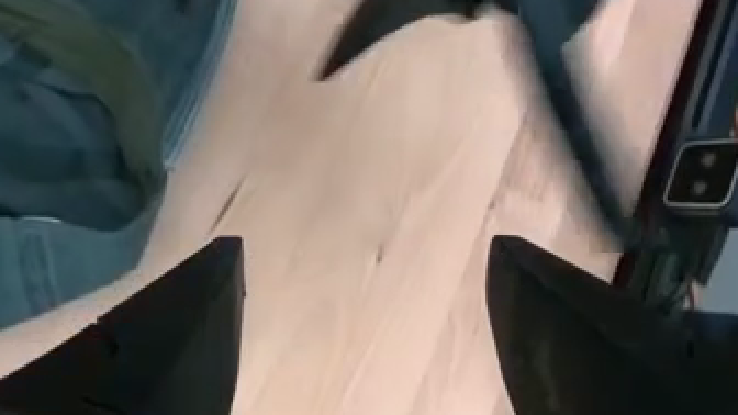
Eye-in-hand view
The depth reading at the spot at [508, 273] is ten centimetres.
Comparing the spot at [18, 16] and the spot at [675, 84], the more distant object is the spot at [675, 84].
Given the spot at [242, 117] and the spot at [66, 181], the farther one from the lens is the spot at [242, 117].
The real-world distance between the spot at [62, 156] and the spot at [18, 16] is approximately seven centimetres.
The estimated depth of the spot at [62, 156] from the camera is thirty-two centimetres.
